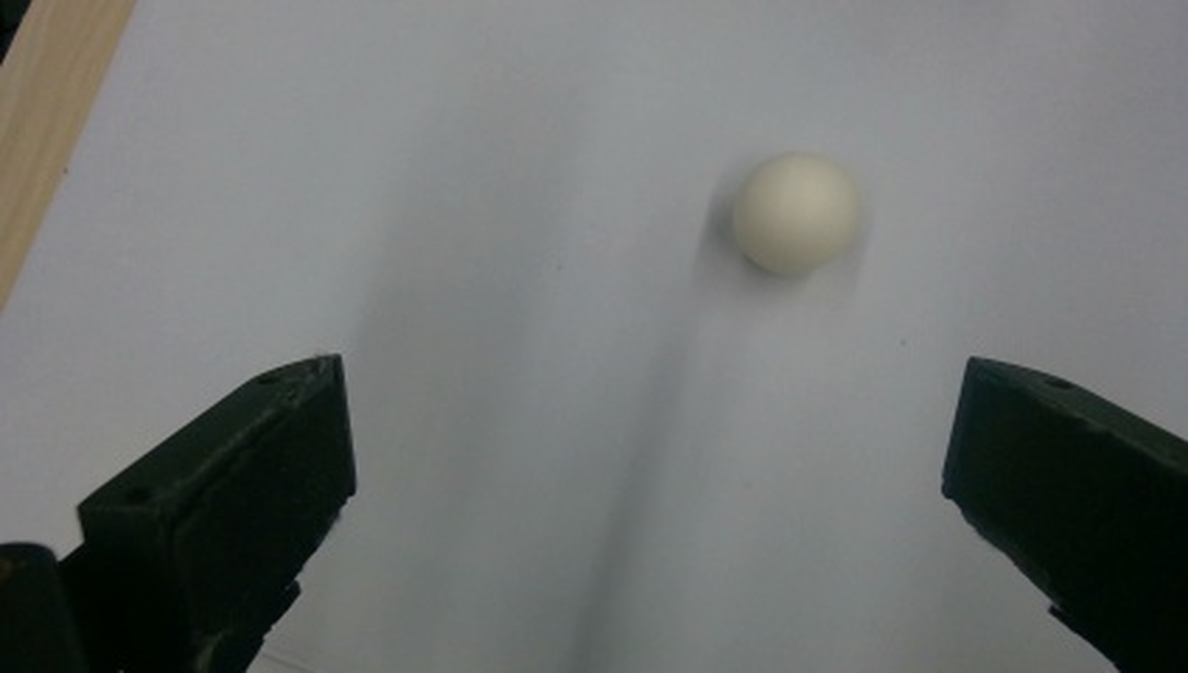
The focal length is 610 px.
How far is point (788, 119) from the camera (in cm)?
23.6
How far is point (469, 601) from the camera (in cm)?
22.1
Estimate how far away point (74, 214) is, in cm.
28.5
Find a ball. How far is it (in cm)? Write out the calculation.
Location: (799, 214)
Opposite edges: (732, 214), (858, 214)
Span in pixels = 858 - 732 = 126 px
True span ≈ 3.9 cm
Distance from the camera = focal length × true span / span in pixels = 610 × 3.9 / 126 = 18.9 cm
